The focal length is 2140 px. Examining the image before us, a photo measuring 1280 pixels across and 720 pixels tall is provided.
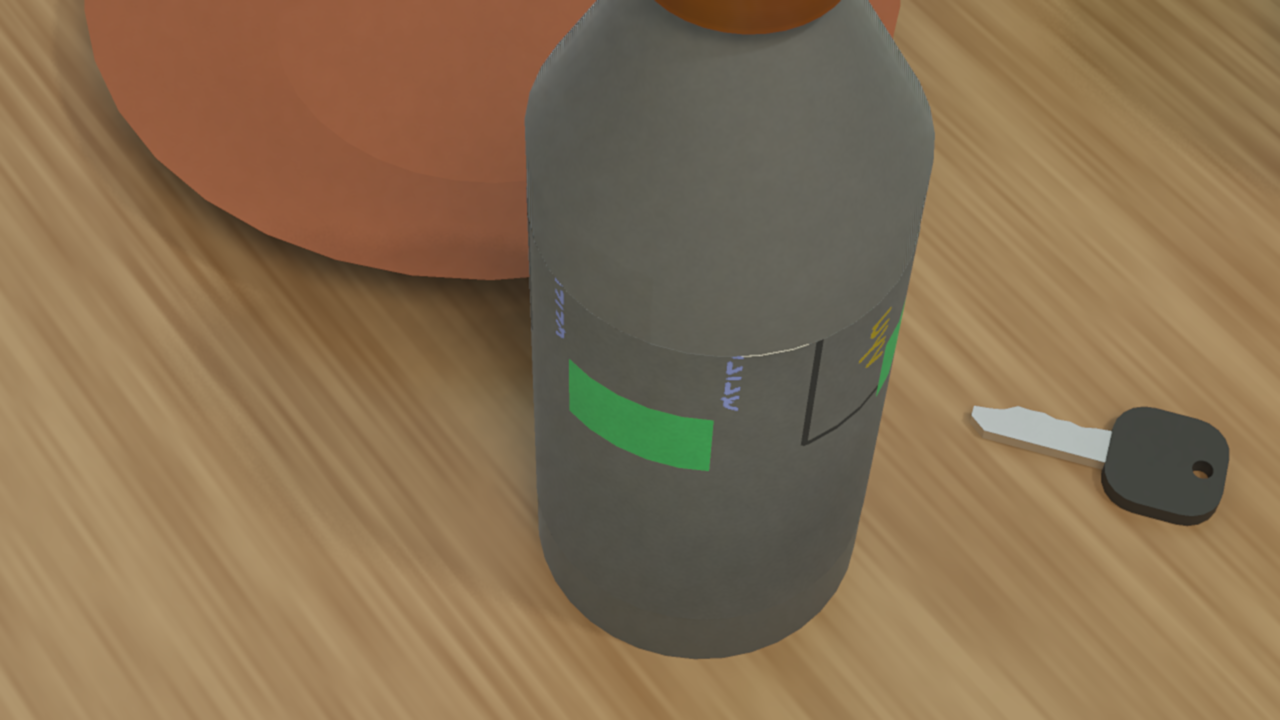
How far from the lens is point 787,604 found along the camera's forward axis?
36.9cm

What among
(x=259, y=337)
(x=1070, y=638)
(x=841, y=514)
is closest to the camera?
(x=841, y=514)

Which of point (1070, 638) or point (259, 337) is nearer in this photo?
point (1070, 638)

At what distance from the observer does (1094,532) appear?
0.39 meters

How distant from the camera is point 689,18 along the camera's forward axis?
0.27 meters

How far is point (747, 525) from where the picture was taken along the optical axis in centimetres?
34.0

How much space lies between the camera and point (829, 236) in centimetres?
28.8

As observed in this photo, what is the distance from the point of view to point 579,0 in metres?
0.46

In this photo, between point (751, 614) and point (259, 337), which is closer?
point (751, 614)

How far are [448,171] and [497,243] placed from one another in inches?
1.27

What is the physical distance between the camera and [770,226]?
284 mm

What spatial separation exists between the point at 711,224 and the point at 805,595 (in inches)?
4.19

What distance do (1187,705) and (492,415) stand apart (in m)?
0.14

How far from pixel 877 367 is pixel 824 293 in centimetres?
3.5

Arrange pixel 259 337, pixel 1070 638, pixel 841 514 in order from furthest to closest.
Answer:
pixel 259 337 → pixel 1070 638 → pixel 841 514

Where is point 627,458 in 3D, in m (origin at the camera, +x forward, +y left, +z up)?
(0.329, 0.002, -0.015)

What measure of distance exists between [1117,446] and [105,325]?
0.641 feet

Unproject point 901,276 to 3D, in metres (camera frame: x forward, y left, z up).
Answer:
(0.310, -0.038, 0.012)

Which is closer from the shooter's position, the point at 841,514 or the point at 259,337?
the point at 841,514

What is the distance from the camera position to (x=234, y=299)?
0.42 m

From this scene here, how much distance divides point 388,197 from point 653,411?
126 mm

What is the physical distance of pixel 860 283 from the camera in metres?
0.30

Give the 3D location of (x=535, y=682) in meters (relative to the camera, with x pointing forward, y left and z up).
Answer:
(0.374, 0.018, -0.056)
